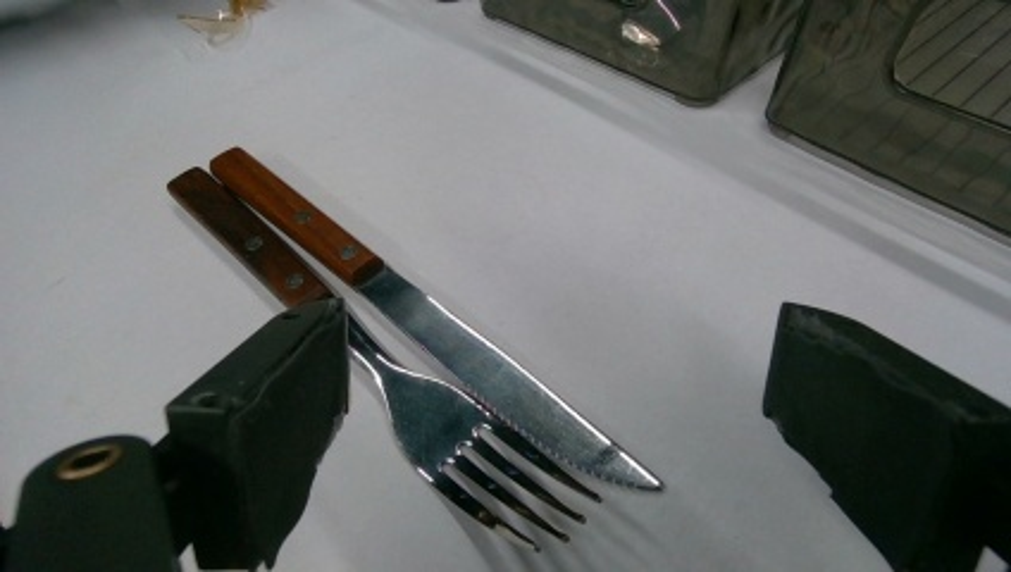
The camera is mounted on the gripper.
* **breadth of the knife at pixel <506, 387>:** 14 mm
